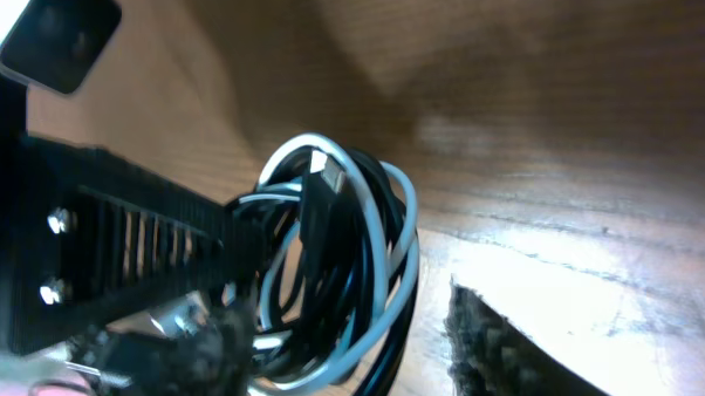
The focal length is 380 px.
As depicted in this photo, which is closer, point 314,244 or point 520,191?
point 314,244

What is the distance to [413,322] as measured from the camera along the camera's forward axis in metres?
0.183

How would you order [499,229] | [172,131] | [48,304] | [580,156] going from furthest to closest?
1. [172,131]
2. [499,229]
3. [580,156]
4. [48,304]

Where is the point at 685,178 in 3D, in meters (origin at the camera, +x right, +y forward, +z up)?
(0.099, 0.115, 0.006)

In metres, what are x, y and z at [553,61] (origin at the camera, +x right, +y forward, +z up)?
(0.068, 0.129, 0.046)

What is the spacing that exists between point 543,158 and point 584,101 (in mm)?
22

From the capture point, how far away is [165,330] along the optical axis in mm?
123

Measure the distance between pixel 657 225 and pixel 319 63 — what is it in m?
0.152

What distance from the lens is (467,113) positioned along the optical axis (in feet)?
0.491

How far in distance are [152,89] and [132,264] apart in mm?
221

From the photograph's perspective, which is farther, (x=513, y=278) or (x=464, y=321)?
(x=513, y=278)

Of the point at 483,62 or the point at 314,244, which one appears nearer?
the point at 314,244

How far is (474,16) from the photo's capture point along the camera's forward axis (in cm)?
14.2

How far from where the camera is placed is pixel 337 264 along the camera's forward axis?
0.369ft

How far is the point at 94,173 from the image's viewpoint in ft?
0.363

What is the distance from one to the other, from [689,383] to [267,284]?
0.141 metres

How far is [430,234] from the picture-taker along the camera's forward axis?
16.9 cm

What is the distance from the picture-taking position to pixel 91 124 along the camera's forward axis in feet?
1.226

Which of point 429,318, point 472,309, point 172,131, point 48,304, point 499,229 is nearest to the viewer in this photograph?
point 472,309

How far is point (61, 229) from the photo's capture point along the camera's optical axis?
106 mm

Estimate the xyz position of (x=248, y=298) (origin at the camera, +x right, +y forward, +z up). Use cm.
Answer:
(-3.6, 13.0, -3.5)

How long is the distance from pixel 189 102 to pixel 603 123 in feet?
0.801

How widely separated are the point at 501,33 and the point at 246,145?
0.513ft
